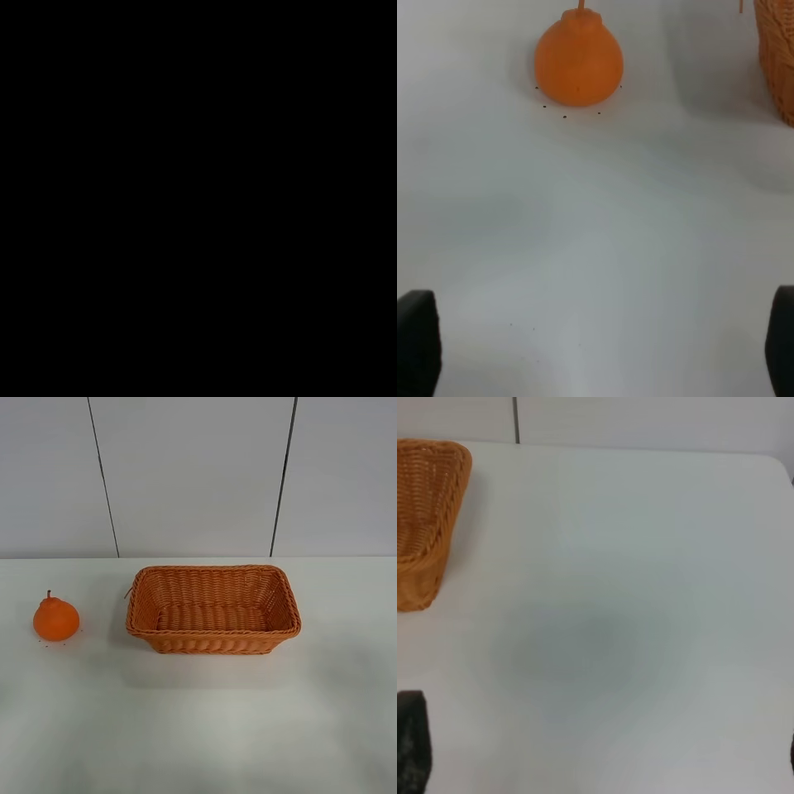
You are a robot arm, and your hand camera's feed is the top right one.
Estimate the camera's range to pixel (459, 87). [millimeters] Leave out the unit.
467

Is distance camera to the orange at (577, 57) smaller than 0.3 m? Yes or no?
no

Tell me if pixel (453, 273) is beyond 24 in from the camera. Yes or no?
no

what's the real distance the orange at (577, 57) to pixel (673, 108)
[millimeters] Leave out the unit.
117

